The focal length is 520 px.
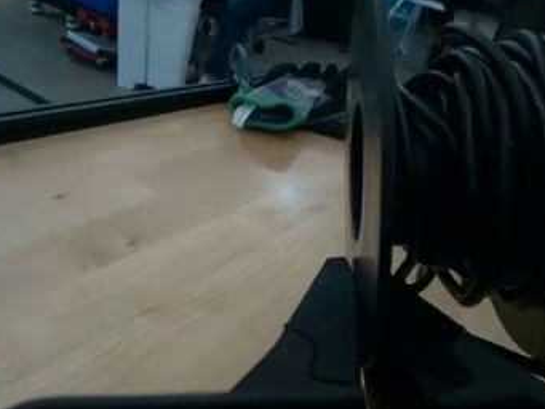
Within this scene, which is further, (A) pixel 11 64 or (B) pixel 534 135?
(A) pixel 11 64

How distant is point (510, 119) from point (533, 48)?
0.019 meters

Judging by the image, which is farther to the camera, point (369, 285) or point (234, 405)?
point (369, 285)

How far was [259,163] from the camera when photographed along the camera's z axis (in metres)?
0.467

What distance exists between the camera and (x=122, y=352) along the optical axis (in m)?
0.249

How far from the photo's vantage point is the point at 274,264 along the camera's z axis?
0.335 metres

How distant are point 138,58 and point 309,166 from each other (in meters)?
2.551

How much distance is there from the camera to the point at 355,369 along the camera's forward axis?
0.064 meters

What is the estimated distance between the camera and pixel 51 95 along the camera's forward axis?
2.626 meters

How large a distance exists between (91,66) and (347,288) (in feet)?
10.942

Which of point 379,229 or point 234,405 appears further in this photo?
point 379,229

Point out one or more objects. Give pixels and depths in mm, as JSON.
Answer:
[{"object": "black spool", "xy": [505, 195], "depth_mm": 95}]

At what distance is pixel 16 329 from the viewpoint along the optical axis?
25.1 centimetres

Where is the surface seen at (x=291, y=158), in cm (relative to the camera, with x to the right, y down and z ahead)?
(1.9, -4.3, 48.7)

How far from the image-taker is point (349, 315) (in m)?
0.079

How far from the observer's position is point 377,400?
0.087 m

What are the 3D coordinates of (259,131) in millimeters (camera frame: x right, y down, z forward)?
(-12, -75, 534)

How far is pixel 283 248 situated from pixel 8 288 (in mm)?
162
